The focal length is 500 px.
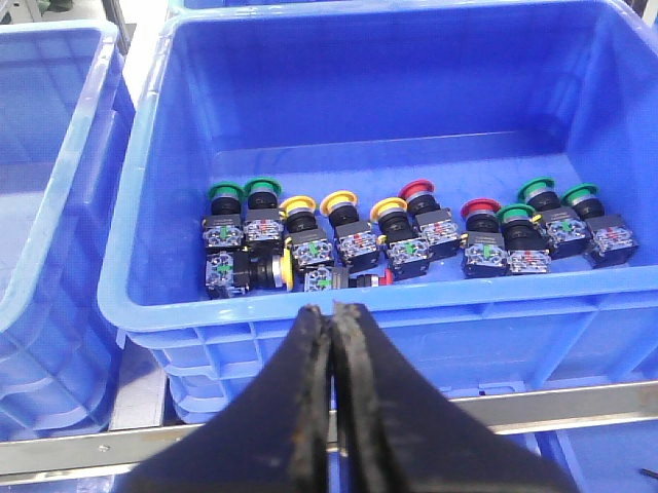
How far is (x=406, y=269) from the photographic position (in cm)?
45.6

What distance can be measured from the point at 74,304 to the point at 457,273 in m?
0.318

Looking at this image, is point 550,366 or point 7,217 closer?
point 550,366

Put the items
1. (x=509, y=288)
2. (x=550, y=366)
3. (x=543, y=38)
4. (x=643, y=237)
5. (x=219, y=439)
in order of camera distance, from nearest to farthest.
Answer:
(x=219, y=439)
(x=509, y=288)
(x=550, y=366)
(x=643, y=237)
(x=543, y=38)

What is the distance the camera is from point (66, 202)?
0.321 meters

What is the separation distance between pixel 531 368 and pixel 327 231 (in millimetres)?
215

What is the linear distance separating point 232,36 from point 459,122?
10.53 inches

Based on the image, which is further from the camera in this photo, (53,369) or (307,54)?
(307,54)

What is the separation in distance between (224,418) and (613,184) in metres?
0.517

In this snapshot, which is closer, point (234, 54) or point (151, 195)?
point (151, 195)

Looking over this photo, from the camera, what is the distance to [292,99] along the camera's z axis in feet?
1.745

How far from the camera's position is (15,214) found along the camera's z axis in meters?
0.511

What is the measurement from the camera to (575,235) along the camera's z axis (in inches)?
18.16

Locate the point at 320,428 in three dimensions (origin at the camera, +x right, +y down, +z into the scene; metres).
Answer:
(-0.002, 0.033, 0.081)

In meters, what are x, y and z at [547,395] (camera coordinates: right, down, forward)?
(0.164, 0.130, 0.383)

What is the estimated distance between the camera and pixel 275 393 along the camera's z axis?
76 mm

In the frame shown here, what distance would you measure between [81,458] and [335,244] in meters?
0.256

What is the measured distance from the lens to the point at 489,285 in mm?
277

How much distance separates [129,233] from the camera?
29.9cm

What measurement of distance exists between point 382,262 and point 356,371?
0.397m

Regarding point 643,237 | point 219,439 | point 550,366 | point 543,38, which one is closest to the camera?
point 219,439

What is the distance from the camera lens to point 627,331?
1.109 feet

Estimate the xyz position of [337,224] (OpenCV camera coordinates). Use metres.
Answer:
(0.008, 0.001, 0.479)
